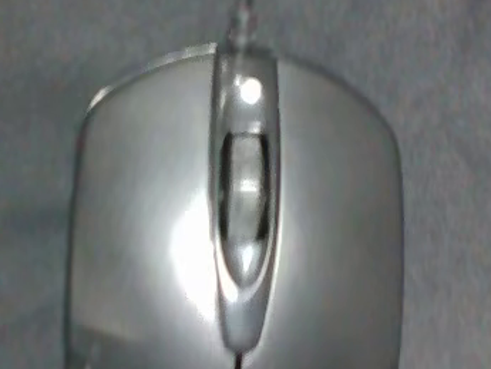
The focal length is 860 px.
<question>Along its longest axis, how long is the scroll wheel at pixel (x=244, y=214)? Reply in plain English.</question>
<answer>Along its longest axis, the scroll wheel at pixel (x=244, y=214) measures 2.5 centimetres.</answer>
